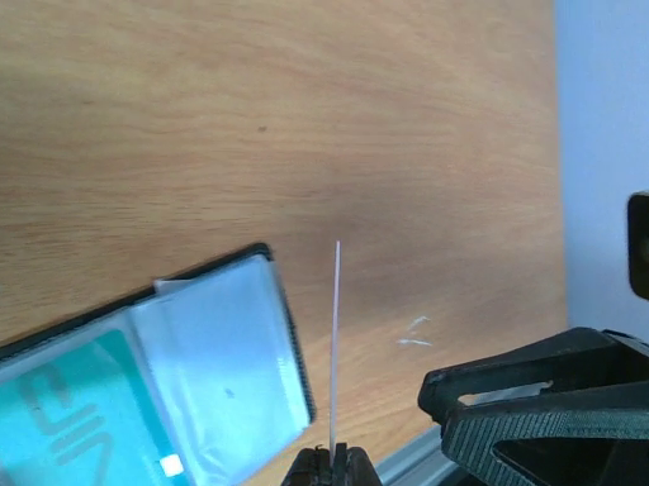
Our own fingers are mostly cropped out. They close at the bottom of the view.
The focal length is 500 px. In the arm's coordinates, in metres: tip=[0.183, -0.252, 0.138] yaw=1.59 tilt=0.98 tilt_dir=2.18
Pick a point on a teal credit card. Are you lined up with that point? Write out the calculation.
Teal credit card: pixel (85, 465)
Where the gripper would land if it went straight down: (64, 400)
Offset right in the image ≈ 0.008 m
Offset up in the image ≈ -0.024 m
Image right, in the arm's axes = (cos(yaw), sin(yaw)) = (cos(1.59), sin(1.59)) = (-0.019, 1.000)
Image up, in the arm's axes = (-sin(yaw), cos(yaw)) = (-1.000, -0.019)
Move = offset right × image right + offset up × image up = 0.008 × (-0.019, 1.000) + (-0.024) × (-1.000, -0.019) = (0.024, 0.008) m
Goal = tip + move = (0.183, -0.252) + (0.024, 0.008) = (0.207, -0.244) m
Distance to move = √(0.024² + 0.008²) = 0.025 m
Lined up (within 0.02 m)? 0.025 ≥ 0.02, so no
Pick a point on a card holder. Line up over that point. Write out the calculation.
Card holder: pixel (88, 436)
Where the gripper would land if it went straight down: (64, 400)
Offset right in the image ≈ 0.009 m
Offset up in the image ≈ -0.014 m
Image right, in the arm's axes = (cos(yaw), sin(yaw)) = (cos(1.59), sin(1.59)) = (-0.019, 1.000)
Image up, in the arm's axes = (-sin(yaw), cos(yaw)) = (-1.000, -0.019)
Move = offset right × image right + offset up × image up = 0.009 × (-0.019, 1.000) + (-0.014) × (-1.000, -0.019) = (0.014, 0.009) m
Goal = tip + move = (0.183, -0.252) + (0.014, 0.009) = (0.197, -0.243) m
Distance to move = √(0.014² + 0.009²) = 0.017 m
Already lined up (within 0.02 m)? 0.017 < 0.02, so yes
